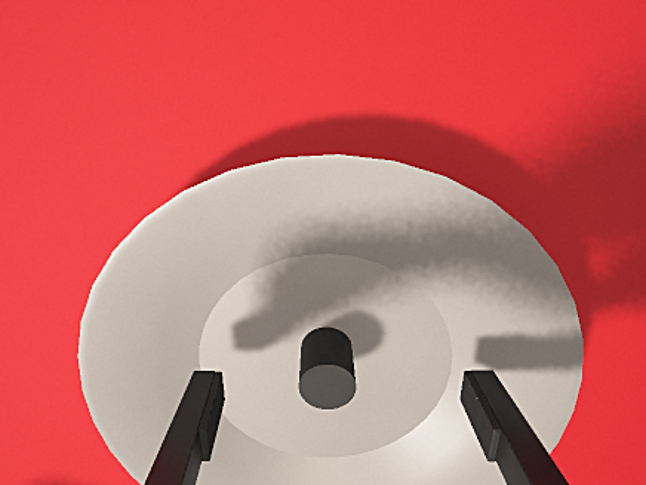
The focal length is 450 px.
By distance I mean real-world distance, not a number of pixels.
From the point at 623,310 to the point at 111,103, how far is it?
180 millimetres

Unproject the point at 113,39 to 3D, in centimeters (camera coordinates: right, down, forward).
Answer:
(-5.8, -5.6, 12.4)

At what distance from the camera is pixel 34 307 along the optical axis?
15.8cm

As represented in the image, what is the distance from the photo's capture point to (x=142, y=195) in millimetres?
142

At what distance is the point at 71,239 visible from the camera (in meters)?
0.15

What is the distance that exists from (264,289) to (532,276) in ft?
0.27

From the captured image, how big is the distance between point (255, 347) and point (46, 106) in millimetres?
101

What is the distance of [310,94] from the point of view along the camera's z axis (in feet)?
0.43

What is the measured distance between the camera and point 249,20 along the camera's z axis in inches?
4.84

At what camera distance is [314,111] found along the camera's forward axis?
0.13m

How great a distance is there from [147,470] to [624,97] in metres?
0.20

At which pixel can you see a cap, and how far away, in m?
(326, 368), 0.139 m

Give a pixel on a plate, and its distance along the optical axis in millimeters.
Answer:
(359,276), 149 millimeters

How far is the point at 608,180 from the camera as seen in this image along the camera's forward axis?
14.2 centimetres

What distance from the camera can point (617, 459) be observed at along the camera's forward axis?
0.19 meters

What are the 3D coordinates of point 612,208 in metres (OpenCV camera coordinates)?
(0.090, -0.010, 0.145)
